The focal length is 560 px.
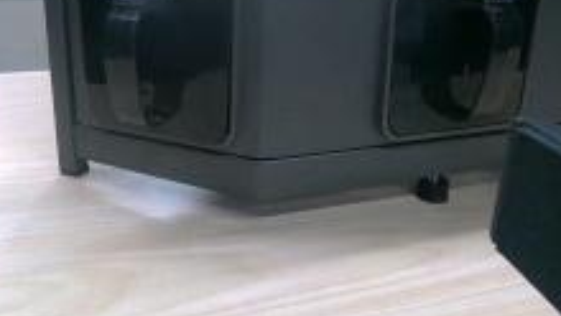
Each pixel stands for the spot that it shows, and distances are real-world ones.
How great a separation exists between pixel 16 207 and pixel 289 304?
11.7 cm

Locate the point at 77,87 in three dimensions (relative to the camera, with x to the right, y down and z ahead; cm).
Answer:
(-8.5, -2.9, 22.3)

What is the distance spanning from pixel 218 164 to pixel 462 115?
96 millimetres

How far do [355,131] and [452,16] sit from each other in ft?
0.182

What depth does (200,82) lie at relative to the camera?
200mm

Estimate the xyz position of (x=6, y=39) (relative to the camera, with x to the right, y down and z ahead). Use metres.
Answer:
(-0.768, -0.330, 1.436)

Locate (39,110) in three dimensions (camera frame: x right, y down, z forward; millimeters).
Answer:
(-155, -30, 336)

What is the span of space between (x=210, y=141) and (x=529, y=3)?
5.50 inches

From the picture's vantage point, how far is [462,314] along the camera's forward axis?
17.2cm

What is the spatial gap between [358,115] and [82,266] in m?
0.115

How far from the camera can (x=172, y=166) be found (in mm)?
219

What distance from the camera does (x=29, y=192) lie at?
225 mm

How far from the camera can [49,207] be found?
0.213 metres

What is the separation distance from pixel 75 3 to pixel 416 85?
5.42 inches

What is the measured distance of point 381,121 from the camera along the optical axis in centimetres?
22.5

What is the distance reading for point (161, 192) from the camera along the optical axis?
0.769ft

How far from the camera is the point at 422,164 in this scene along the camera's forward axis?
0.242 metres

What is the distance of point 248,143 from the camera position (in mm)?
203
